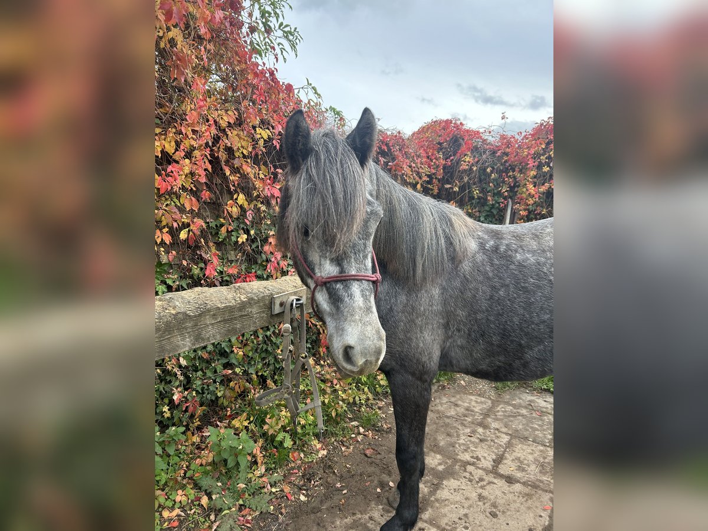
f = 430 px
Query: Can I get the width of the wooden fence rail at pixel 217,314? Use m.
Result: 0.131
